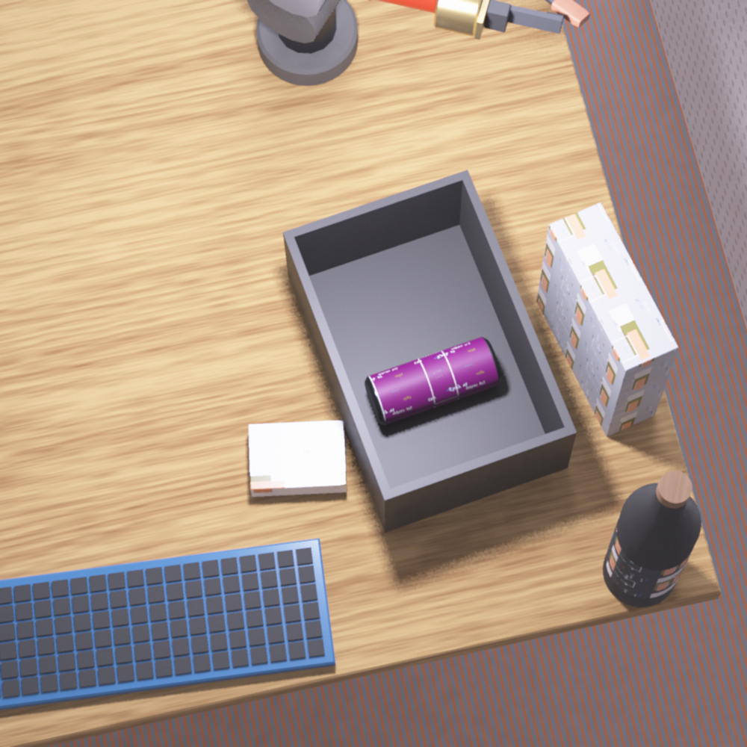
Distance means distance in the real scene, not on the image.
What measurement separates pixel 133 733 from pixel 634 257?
101.9 centimetres

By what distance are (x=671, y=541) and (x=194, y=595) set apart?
1.625 feet

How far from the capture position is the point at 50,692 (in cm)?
221.7

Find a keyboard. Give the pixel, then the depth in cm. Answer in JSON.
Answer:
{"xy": [163, 624], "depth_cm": 223.6}

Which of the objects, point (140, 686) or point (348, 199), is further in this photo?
point (348, 199)

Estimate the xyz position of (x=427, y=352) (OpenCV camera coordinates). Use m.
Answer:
(0.057, -0.022, 2.344)

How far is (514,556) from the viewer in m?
2.273

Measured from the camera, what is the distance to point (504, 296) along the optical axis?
2.272m

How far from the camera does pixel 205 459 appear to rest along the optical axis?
90.95 inches

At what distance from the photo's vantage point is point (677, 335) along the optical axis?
10.874ft

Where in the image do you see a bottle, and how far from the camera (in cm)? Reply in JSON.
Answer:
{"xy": [652, 541], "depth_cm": 206.1}

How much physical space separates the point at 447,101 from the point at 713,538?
102.1cm

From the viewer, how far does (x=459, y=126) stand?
2.433 m

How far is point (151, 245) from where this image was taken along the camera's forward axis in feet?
7.840

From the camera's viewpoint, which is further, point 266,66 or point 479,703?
point 479,703

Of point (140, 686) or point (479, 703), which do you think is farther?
point (479, 703)

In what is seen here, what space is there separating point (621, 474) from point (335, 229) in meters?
0.386

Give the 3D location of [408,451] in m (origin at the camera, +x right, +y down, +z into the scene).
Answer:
(0.036, 0.080, 2.308)

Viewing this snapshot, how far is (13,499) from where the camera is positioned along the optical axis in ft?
7.539
